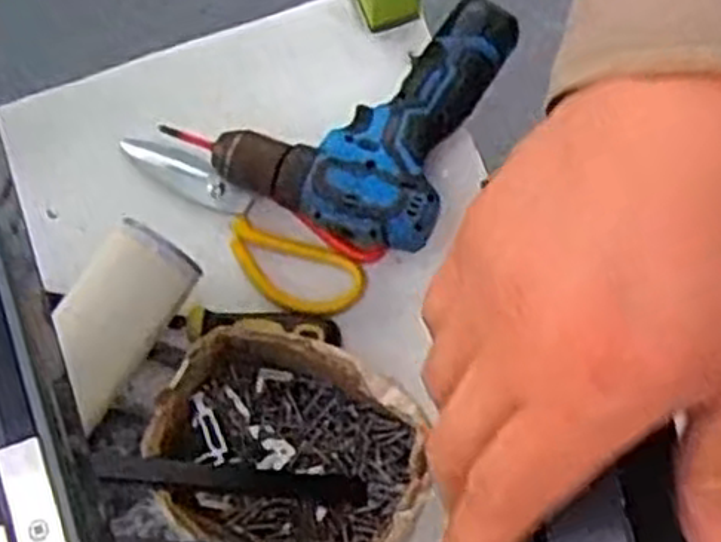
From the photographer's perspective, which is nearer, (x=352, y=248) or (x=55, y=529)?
(x=55, y=529)

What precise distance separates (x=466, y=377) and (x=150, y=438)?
379 millimetres

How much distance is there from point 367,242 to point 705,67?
465 millimetres

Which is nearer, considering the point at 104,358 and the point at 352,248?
the point at 104,358

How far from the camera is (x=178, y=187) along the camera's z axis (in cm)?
72.9

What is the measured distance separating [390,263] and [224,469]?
7.39 inches

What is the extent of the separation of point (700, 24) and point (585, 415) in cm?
9.7

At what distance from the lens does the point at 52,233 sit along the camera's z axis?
2.344ft

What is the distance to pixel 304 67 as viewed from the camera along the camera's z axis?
78.1cm

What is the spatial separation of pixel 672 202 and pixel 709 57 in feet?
0.12

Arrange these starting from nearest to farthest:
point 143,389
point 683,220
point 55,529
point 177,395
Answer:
point 683,220, point 55,529, point 177,395, point 143,389

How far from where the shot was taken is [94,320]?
63.4 cm

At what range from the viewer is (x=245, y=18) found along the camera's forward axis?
29.51 inches

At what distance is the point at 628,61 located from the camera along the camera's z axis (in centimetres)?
25.1

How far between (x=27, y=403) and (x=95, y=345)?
0.22 metres

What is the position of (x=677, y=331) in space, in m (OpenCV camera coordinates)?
(0.073, 0.014, 0.233)

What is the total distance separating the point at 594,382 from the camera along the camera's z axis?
0.775 feet

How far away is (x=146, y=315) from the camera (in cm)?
64.4

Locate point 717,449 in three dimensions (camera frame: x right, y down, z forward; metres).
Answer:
(0.088, 0.044, 0.249)

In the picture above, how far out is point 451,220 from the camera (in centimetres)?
73.0

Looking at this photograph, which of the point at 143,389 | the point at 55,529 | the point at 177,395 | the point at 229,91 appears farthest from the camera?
the point at 229,91

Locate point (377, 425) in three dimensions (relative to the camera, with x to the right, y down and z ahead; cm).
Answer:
(1.2, 10.6, 69.0)

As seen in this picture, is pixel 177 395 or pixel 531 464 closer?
pixel 531 464
